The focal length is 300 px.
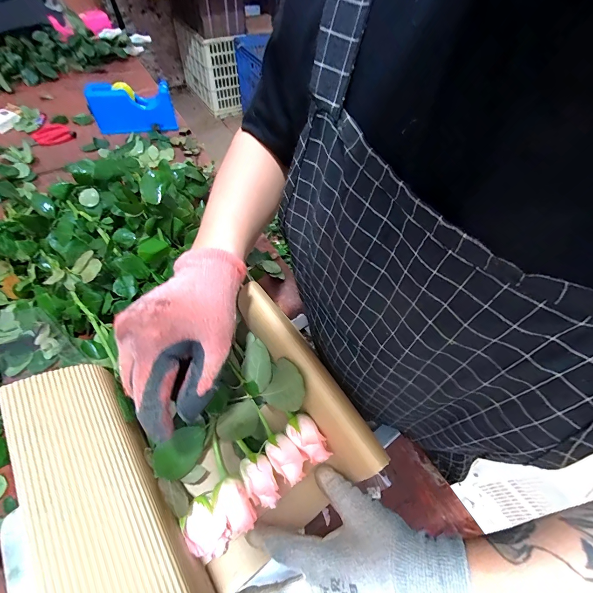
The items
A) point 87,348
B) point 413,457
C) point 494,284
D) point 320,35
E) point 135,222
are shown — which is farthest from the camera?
point 135,222

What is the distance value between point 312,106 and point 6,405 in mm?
307

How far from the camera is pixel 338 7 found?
16.8 centimetres

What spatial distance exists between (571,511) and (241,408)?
0.918ft

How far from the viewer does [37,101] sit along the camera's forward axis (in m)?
1.03

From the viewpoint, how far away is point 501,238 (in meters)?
0.14

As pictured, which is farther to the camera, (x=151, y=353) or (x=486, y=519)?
(x=486, y=519)

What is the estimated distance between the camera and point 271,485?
0.879 feet

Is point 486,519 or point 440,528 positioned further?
point 486,519

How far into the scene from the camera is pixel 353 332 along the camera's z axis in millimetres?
242

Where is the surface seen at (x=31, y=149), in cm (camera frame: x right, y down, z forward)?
(-68.5, -38.0, 77.6)

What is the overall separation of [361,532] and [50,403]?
26.6 centimetres

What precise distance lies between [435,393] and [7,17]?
2125 mm

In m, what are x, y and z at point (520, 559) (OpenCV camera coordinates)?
(0.150, 0.177, 0.202)

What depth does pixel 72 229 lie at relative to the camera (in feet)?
1.48

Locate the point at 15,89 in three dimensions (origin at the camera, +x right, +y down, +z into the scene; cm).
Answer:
(-95.8, -70.5, 102.6)

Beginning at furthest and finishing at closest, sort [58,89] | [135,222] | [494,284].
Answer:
[58,89], [135,222], [494,284]

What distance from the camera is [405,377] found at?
22.0cm

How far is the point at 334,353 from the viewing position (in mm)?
286

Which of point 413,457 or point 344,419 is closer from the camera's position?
point 344,419

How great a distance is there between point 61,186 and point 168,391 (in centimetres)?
45.2

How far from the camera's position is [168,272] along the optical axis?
39.1 cm

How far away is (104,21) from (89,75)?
341 millimetres
